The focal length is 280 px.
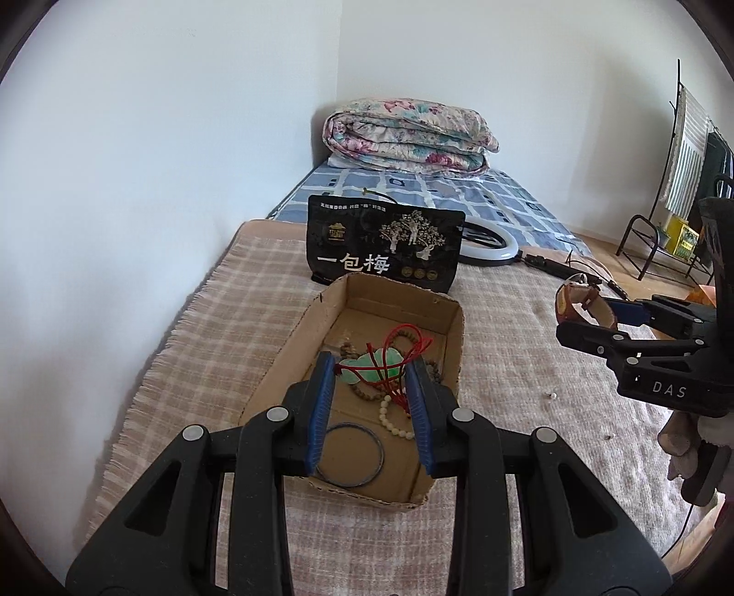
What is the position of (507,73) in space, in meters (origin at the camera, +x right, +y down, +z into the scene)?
(0.798, -1.236, 1.121)

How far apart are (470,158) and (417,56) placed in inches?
28.39

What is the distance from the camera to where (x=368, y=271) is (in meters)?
0.44

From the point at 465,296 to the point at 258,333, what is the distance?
333 millimetres

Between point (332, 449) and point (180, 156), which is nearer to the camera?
point (332, 449)

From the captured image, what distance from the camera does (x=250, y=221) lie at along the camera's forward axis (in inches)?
22.97

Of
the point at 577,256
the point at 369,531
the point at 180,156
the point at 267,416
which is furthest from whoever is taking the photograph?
the point at 577,256

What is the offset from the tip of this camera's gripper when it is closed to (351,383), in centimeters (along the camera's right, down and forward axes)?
(-1.9, 7.4, 18.0)

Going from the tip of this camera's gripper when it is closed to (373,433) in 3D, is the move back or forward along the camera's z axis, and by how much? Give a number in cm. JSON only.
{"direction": "forward", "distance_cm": 13.1}

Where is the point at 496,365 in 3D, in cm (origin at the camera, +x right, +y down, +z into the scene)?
(17.5, 10.4, 34.8)

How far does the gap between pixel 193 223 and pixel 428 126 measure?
0.95 metres

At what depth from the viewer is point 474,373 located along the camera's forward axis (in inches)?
13.28

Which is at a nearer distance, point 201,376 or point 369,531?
point 369,531

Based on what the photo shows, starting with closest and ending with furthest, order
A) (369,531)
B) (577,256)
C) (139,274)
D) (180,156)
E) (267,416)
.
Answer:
(267,416)
(369,531)
(139,274)
(180,156)
(577,256)

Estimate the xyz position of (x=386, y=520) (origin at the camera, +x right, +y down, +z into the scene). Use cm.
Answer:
(1.6, 21.4, 19.6)

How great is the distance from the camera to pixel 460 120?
3.117 ft

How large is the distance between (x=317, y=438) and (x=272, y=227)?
579 millimetres

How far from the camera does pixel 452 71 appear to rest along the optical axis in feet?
3.84

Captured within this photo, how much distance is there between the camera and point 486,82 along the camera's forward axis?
3.879 feet

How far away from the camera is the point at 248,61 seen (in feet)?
1.37

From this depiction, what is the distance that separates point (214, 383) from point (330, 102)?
1.42 meters

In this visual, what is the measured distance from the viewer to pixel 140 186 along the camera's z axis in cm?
25.9

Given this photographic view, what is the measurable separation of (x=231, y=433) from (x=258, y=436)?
0.01 metres

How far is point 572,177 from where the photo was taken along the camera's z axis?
1.43 metres

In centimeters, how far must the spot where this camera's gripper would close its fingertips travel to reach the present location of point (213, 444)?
8.1

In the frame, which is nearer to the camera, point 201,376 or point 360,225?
point 201,376

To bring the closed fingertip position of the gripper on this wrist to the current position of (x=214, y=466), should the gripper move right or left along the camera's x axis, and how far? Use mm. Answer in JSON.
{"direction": "left", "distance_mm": 42}
